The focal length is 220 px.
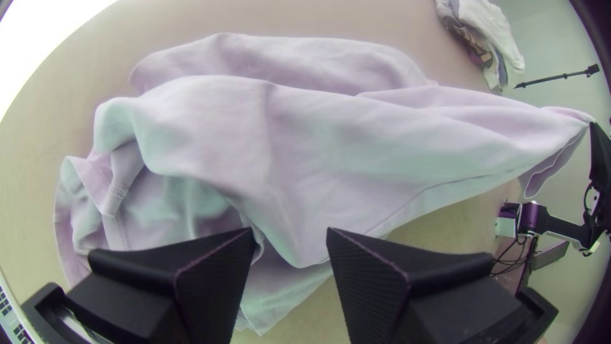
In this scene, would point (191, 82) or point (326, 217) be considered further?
point (326, 217)

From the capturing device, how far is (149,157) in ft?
0.305

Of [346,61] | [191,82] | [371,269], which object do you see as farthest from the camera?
[346,61]

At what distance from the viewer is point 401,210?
156 mm

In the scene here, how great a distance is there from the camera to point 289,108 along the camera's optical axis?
14.2 centimetres

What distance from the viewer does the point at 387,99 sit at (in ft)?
0.616

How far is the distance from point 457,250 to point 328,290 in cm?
25.7

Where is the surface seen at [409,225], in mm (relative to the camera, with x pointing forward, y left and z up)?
(243, -150, -63)

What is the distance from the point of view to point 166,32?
0.164 metres

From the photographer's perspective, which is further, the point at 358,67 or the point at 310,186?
the point at 358,67

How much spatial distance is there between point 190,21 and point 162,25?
3.2 centimetres

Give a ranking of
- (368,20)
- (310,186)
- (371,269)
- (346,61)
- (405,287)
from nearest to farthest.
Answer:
(405,287) → (371,269) → (310,186) → (346,61) → (368,20)

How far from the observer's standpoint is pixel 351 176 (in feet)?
0.494

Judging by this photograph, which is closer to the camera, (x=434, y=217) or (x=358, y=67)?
(x=358, y=67)

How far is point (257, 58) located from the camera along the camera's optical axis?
171 mm

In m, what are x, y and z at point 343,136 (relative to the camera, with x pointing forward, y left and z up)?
(0.144, -0.036, 0.027)

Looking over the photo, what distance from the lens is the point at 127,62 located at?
0.154 meters

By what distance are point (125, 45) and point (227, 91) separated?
16.9 centimetres

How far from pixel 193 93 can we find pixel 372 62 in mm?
184

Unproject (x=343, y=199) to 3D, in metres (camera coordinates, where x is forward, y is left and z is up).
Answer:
(0.151, -0.037, -0.017)

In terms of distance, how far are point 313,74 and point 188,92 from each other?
11.9cm

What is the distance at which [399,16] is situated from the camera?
25.2 cm

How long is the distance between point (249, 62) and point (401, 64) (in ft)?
0.561
